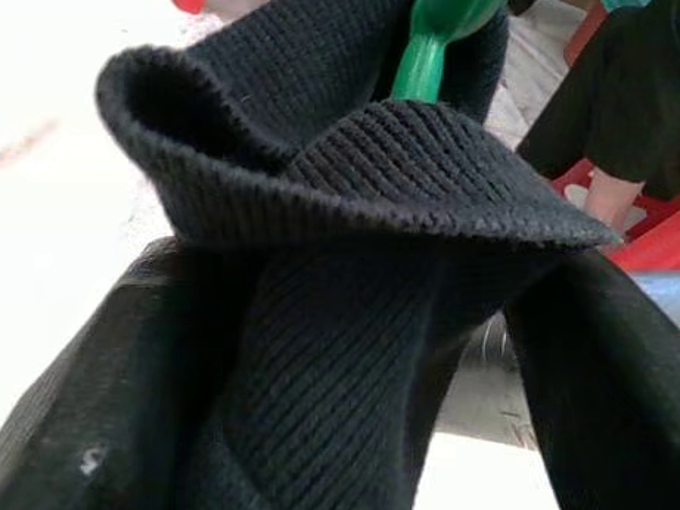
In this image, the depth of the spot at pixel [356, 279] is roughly 6 cm.
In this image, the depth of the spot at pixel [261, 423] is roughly 6 cm.
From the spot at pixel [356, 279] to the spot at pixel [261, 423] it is 2 cm.
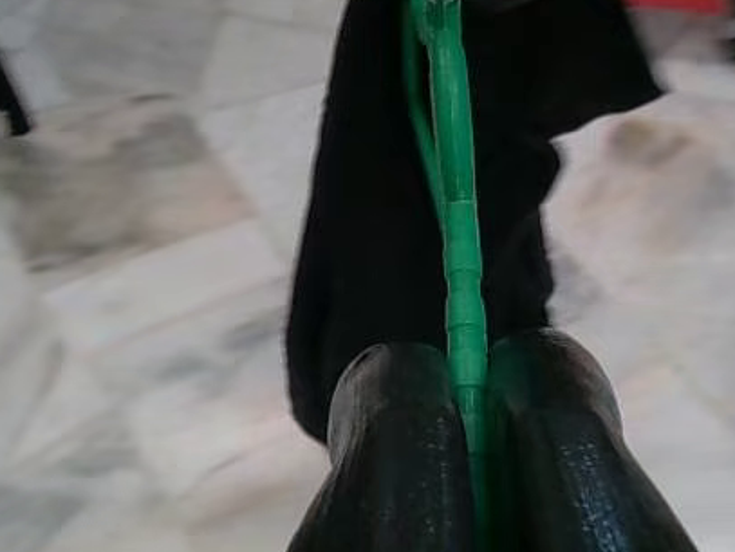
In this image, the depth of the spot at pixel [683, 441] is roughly 87 cm.
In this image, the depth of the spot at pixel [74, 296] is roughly 103 cm.
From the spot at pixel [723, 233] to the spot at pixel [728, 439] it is 31 cm.
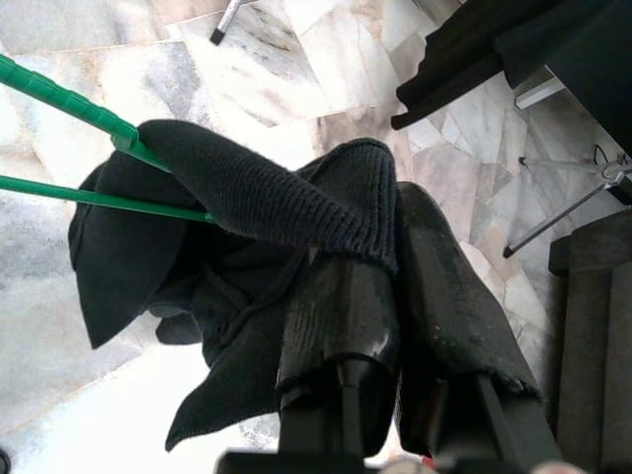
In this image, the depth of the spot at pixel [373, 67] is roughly 120 cm.
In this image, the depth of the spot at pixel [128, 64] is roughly 83 cm.
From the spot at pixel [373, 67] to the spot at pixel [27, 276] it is 102 cm.
